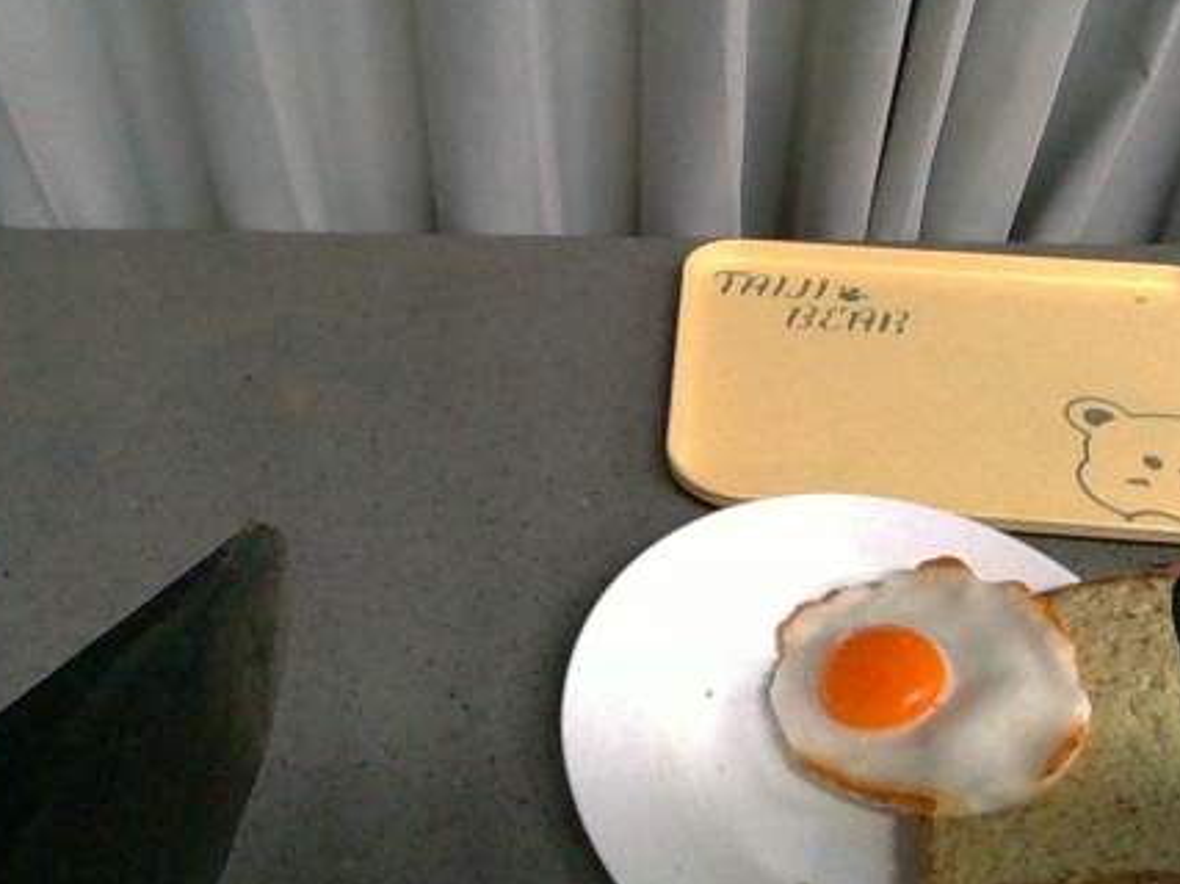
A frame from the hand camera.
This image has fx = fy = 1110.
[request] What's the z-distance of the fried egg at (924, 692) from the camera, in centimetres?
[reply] Somewhere near 34.7 centimetres.
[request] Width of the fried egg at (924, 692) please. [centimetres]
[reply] Looks like 9.4 centimetres.
